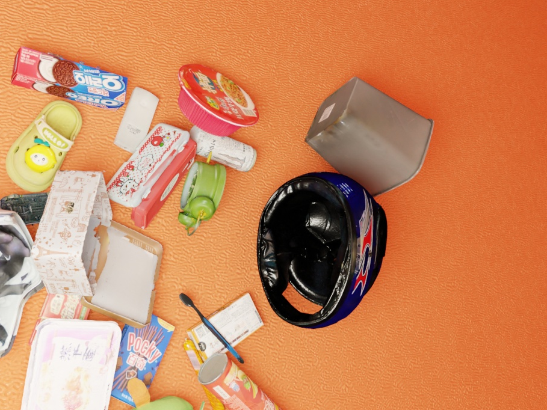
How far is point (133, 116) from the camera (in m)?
1.09
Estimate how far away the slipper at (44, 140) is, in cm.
96.8
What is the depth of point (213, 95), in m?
1.11
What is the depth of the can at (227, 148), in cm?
116.1
